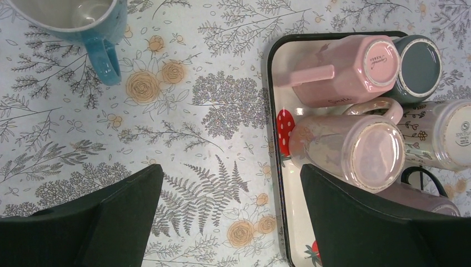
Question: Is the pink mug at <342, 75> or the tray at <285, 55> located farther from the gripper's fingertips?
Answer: The tray

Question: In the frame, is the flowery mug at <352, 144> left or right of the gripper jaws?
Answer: Right

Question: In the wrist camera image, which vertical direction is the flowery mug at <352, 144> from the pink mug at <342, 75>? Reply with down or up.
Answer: Down

